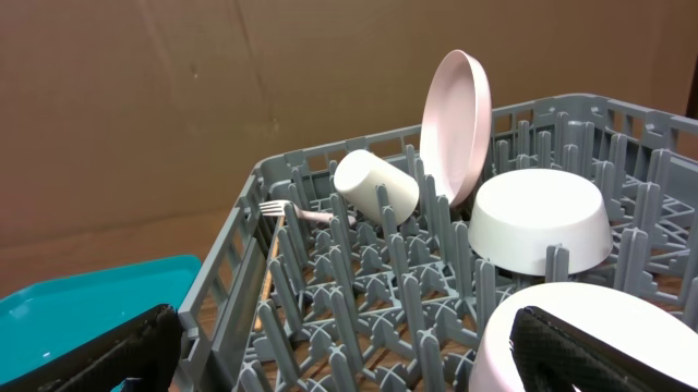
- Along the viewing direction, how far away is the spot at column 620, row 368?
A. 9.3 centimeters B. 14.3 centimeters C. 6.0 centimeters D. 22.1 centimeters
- C. 6.0 centimeters
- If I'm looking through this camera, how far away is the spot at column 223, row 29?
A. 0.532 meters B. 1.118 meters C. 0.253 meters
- A. 0.532 meters
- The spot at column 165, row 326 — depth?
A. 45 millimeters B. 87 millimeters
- B. 87 millimeters
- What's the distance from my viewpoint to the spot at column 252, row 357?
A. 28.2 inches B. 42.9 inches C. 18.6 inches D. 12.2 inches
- D. 12.2 inches
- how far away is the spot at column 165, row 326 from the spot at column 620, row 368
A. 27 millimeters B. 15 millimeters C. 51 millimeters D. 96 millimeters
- D. 96 millimeters
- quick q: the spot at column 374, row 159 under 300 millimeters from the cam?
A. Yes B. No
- B. No
